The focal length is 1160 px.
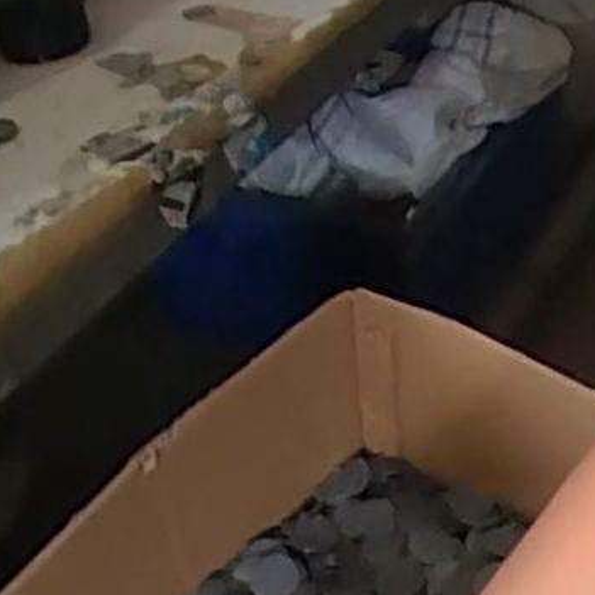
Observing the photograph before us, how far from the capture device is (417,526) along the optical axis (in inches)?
30.16

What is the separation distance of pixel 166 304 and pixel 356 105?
33.0 cm

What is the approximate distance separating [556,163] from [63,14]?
92.2 centimetres

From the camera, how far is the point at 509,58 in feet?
4.79

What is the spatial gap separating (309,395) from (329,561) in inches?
4.37

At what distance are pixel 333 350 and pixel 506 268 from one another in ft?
2.71

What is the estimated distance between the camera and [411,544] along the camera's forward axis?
0.75m

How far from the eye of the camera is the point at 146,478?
26.19 inches

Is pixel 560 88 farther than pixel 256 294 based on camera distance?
Yes

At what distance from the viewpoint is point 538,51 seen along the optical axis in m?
1.50

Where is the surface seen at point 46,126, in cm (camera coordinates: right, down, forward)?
(-15.1, -10.3, 70.4)

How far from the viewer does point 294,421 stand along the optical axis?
79.7cm

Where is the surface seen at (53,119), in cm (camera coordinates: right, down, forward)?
(-14.9, -10.9, 71.4)

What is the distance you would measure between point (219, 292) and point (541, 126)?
1.674 feet

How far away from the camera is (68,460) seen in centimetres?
137.3

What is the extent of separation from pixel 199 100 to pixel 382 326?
0.610ft

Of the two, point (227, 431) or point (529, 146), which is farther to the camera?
point (529, 146)

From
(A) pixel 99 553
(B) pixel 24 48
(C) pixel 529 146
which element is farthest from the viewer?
(C) pixel 529 146

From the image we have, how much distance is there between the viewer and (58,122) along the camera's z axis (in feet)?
2.33

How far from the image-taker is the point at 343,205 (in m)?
1.43

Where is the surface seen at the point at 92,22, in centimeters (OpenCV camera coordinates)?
(-14.8, -19.8, 84.0)

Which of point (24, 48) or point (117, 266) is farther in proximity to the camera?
point (24, 48)

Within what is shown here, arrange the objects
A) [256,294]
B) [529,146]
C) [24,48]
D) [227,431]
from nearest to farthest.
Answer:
[227,431] < [24,48] < [256,294] < [529,146]
